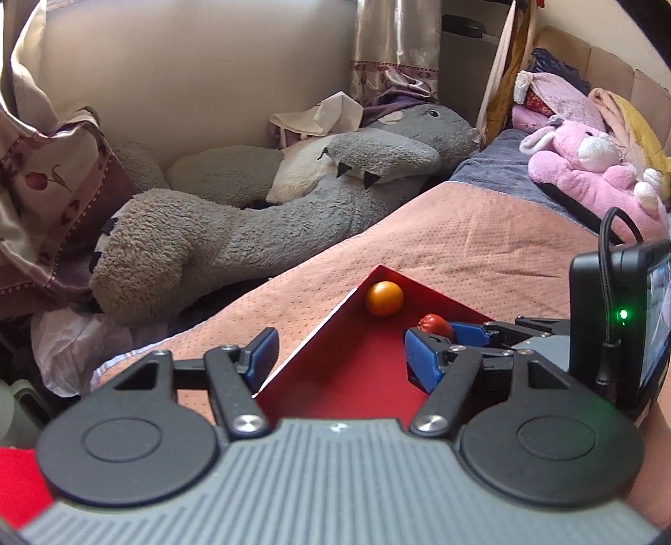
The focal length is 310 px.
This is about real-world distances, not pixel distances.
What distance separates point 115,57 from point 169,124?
310mm

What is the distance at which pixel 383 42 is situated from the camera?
47.79 inches

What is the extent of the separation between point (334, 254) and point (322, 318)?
0.312ft

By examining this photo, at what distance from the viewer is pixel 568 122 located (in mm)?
542

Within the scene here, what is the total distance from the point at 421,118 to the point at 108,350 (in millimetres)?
1288

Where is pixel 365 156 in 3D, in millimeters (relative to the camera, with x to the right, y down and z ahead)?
(65, -267, 786)

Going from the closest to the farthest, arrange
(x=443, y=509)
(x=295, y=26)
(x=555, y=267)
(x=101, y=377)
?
(x=443, y=509), (x=101, y=377), (x=555, y=267), (x=295, y=26)

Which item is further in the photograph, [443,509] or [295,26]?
[295,26]

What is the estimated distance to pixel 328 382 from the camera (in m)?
0.22

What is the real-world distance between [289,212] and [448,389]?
28.84 inches

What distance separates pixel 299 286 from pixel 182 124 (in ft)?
2.87

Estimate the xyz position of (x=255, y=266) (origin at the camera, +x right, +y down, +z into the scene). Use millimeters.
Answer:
(-192, 17, 684)

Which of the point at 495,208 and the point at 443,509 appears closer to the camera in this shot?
the point at 443,509

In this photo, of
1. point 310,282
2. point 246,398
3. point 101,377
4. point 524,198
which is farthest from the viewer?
point 524,198

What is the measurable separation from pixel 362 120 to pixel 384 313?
45.80 inches

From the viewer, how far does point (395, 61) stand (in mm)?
1234

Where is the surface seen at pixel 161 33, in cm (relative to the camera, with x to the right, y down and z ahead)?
(-54.9, -68.9, 64.7)

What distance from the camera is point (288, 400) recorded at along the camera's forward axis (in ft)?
0.66

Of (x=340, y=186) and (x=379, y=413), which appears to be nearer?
(x=379, y=413)

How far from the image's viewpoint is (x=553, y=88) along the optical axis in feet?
2.93

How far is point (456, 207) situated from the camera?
0.47 m

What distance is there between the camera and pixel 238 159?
91.3 centimetres

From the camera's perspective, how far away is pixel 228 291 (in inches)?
27.03
